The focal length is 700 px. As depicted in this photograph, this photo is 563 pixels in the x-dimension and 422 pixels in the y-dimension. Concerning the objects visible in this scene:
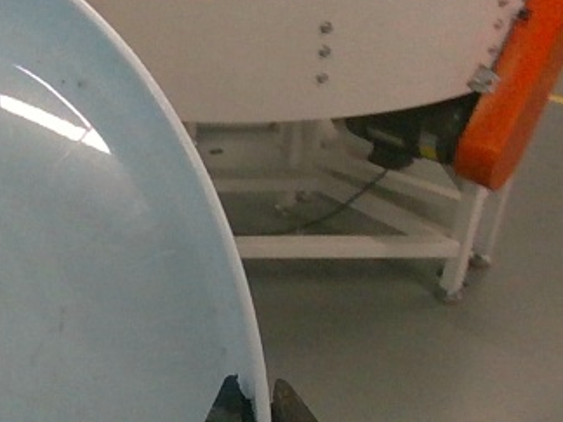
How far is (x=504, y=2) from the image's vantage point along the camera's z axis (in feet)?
4.451

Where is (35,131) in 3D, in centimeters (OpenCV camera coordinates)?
(-4.4, -1.4, 12.0)

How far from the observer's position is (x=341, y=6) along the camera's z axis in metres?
1.185

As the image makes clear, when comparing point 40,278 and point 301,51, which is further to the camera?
point 301,51

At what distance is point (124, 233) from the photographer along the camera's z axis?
0.112 m

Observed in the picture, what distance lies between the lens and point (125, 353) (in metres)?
0.109

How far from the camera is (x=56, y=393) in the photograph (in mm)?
112

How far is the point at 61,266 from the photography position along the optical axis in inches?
4.52

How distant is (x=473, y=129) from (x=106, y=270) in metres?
1.388

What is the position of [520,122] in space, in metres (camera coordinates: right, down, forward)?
(0.454, -0.169, 1.424)

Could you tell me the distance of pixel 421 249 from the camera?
1.737m

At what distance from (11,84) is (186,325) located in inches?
2.20

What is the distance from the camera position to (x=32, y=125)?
0.395ft

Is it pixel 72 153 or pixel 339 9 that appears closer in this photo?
pixel 72 153

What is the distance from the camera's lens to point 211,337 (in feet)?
0.339

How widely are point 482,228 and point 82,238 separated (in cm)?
186.7

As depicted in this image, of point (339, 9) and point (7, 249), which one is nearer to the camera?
point (7, 249)

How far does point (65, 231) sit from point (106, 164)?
0.54 inches

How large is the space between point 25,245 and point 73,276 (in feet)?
0.039

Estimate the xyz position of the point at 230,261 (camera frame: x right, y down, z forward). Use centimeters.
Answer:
(-0.8, 0.7, 10.0)
